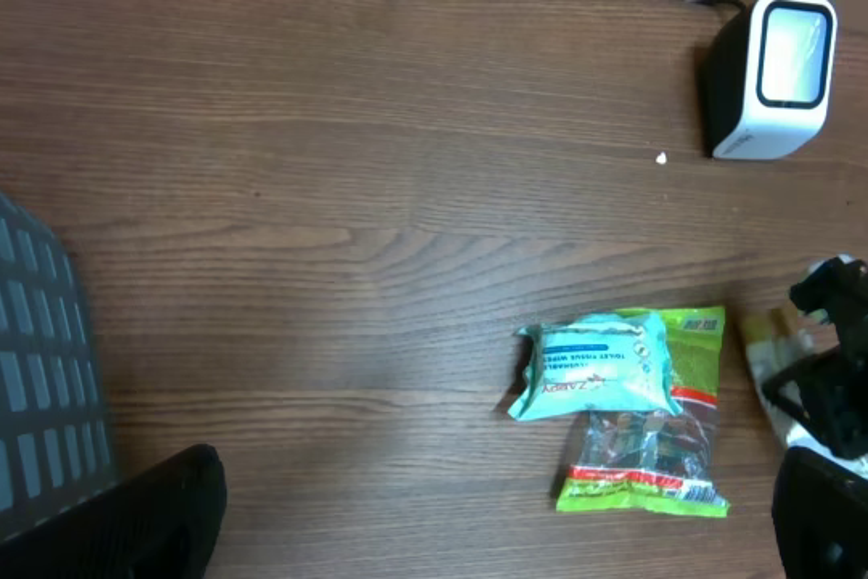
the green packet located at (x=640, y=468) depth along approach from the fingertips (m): 0.234
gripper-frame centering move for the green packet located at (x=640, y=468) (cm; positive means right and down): (11.6, 23.1)
